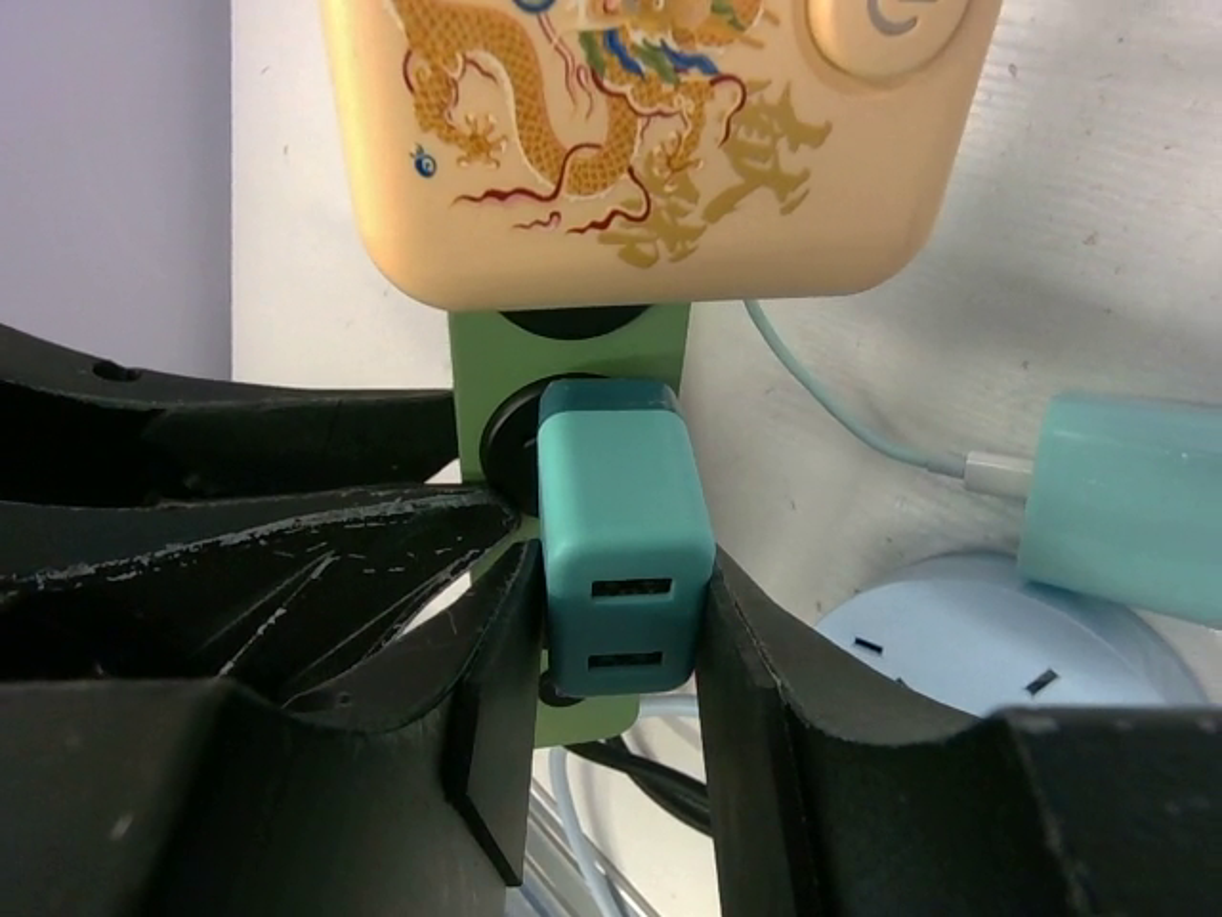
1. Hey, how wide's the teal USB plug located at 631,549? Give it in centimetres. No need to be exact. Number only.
3
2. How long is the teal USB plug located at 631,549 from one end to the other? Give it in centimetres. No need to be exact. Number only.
6
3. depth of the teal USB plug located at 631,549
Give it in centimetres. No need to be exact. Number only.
11
